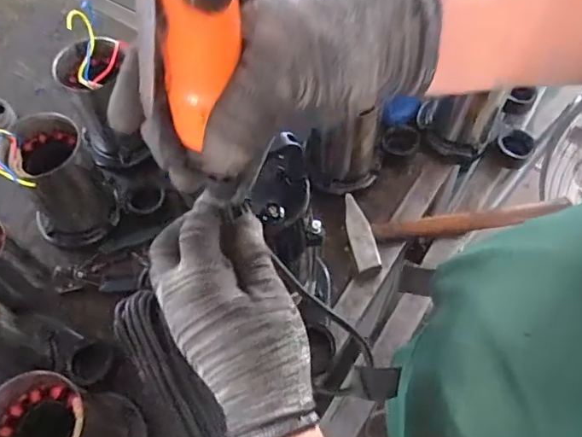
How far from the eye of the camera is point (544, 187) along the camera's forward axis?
3.357ft

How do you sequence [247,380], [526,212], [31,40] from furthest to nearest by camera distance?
[31,40]
[526,212]
[247,380]

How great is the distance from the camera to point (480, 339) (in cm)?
32.1

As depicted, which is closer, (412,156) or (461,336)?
(461,336)

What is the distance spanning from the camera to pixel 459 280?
15.28 inches

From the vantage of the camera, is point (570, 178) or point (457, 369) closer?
point (457, 369)

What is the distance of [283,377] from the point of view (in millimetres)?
330

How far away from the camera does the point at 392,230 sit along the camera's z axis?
2.363 ft

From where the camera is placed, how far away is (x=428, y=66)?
11.19 inches

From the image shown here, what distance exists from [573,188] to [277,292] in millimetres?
840

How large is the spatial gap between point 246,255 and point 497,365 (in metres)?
0.17

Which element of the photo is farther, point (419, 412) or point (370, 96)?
point (419, 412)

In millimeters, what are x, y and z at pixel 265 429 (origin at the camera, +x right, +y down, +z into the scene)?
(-15, 125, 319)

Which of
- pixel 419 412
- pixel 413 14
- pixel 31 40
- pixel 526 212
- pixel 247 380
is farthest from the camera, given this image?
pixel 31 40

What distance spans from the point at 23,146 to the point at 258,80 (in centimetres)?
50.1

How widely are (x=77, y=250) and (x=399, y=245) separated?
43.3 cm

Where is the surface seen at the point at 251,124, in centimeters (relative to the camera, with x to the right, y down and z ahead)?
(-1.8, -4.4, 24.5)

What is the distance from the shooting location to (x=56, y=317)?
682mm

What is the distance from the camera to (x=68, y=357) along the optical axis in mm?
632

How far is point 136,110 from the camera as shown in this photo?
26.3 cm

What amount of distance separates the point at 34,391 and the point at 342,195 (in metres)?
0.43

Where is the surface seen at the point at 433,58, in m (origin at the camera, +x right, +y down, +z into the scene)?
(0.077, -0.087, 0.282)

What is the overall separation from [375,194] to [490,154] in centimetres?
18.2
